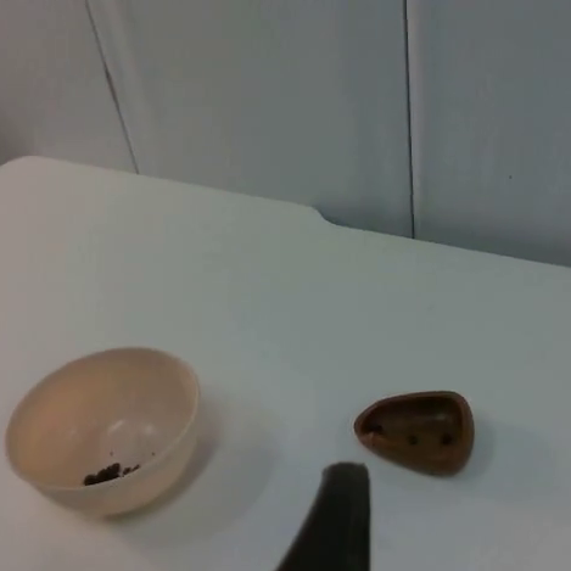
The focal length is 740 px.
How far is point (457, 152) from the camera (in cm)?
77.5
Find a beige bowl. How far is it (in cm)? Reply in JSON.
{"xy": [77, 403], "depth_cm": 62.0}
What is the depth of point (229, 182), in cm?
95.2
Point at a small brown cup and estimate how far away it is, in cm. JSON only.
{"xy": [418, 431], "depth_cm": 59.2}
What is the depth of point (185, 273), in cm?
83.1
